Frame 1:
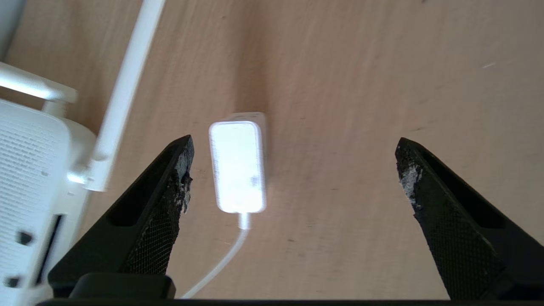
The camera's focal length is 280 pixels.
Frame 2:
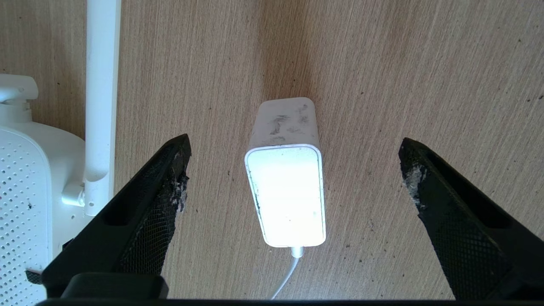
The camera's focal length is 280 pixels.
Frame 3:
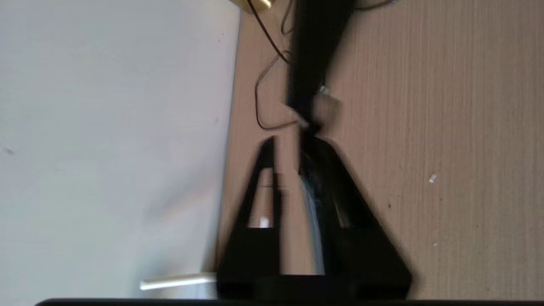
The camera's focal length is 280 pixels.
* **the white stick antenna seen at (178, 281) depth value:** 0.460 m
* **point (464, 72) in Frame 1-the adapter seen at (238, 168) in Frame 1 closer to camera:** the adapter seen at (238, 168) in Frame 1
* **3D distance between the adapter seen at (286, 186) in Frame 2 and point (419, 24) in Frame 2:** 0.102 m
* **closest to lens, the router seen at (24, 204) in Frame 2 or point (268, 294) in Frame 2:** the router seen at (24, 204) in Frame 2
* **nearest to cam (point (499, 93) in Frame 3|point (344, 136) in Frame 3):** point (499, 93) in Frame 3
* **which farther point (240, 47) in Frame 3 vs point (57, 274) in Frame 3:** point (240, 47) in Frame 3
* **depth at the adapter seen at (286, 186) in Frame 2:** 0.109 m
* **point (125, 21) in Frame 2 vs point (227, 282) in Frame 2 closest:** point (125, 21) in Frame 2
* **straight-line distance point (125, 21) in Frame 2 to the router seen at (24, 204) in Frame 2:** 0.112 m
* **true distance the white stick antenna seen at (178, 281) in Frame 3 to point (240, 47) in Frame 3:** 0.493 m
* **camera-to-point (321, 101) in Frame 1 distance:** 0.207 m
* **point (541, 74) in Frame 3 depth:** 0.291 m
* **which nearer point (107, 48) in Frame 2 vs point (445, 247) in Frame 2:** point (445, 247) in Frame 2
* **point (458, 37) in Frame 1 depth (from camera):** 0.199 m
